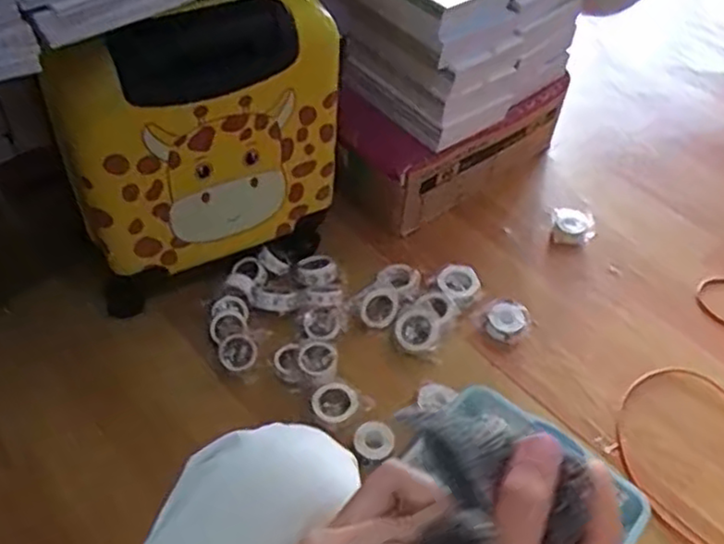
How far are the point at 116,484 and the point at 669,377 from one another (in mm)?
821

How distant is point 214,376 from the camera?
1028mm

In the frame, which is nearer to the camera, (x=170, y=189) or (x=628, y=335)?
(x=170, y=189)

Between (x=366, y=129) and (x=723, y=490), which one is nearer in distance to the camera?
(x=723, y=490)

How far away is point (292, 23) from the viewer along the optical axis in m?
0.85

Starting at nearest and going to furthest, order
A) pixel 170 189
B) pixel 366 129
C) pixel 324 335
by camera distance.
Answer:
pixel 170 189
pixel 324 335
pixel 366 129

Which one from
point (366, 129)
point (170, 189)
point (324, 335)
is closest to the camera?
point (170, 189)

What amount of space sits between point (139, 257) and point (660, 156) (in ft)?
3.27

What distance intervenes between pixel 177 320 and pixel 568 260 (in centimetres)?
64.1

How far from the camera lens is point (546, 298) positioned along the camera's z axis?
1098 millimetres

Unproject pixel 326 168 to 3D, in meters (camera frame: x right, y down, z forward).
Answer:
(-0.051, -0.149, 0.996)

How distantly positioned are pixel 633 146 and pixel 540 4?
1.388ft

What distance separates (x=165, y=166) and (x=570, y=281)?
2.162ft

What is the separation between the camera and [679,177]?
1.30m

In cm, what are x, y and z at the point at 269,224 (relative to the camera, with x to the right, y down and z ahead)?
(-13.9, -7.1, 102.8)

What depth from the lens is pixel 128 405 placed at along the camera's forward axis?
1025 mm

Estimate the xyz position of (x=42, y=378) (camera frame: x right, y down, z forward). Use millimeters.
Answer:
(-470, 157, 1007)

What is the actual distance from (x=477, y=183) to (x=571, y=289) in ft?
0.85

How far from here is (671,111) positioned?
4.712ft

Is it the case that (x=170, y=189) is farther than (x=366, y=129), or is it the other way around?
(x=366, y=129)

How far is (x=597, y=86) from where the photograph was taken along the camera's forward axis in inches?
61.50

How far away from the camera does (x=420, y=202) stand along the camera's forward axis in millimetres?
1137

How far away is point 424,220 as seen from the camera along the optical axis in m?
1.21
